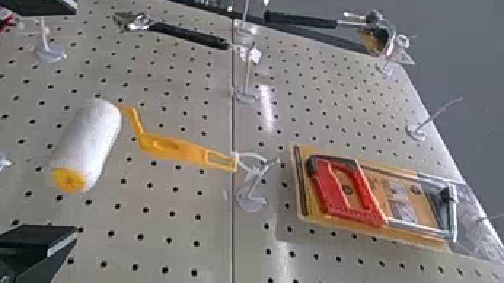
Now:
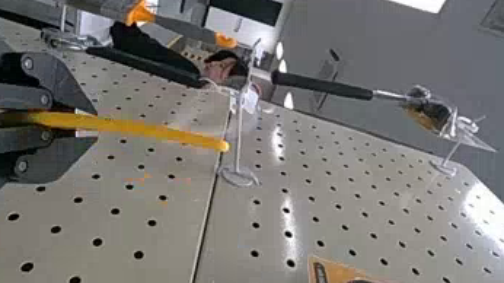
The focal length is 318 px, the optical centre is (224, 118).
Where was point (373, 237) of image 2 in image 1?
[327, 127]
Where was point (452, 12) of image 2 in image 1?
out of view
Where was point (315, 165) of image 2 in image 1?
[293, 80]
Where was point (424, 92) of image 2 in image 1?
[377, 17]
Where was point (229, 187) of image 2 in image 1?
[241, 105]
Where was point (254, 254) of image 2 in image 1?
[260, 144]
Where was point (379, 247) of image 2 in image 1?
[330, 133]
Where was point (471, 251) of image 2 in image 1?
[383, 129]
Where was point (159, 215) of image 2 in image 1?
[206, 128]
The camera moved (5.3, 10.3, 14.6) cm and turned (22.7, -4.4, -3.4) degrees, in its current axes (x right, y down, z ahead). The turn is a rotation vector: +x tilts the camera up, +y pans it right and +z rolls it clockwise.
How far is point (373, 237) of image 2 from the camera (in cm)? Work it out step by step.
In image 1: (327, 127)
Lens distortion: small
With the camera's turn undone = (327, 127) rotated by (-22.7, 4.4, 3.4) degrees = (362, 272)
Parallax in y = 272 - 237 = 35 px
Pixels from centre = 272 - 118 = 154 px
Depth = (focal length * move down - pixels from centre * move ahead) / parallax = (318 * 10.3 - 154 * 14.6) / 35 = (3275.4 - 2248.4) / 35 = 1027 / 35 = 29.3 cm
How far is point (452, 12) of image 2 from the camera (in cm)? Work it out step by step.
In image 1: out of view, so can't triangulate
Depth by eye: about 192.7 cm
